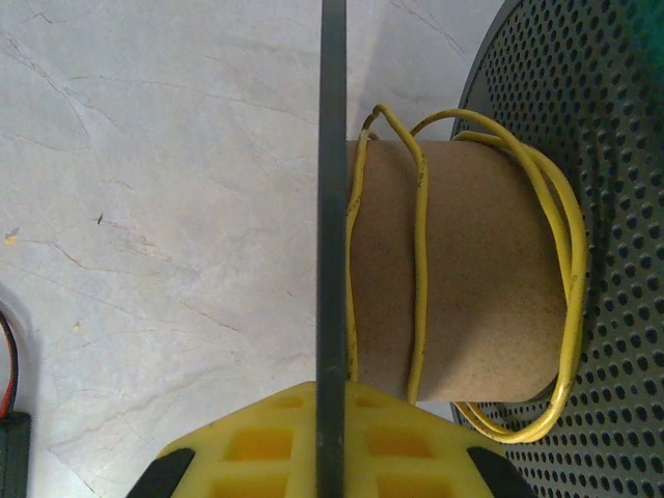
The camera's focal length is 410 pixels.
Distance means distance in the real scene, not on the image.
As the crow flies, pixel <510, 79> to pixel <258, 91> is 0.14 meters.
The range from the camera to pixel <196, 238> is 0.25 meters.
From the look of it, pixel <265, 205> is 0.24 meters from the camera.
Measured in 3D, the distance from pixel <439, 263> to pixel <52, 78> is 0.26 meters.
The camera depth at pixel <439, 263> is 0.12 meters.
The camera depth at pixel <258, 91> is 0.24 meters.
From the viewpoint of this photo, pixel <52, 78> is 0.24 meters away.
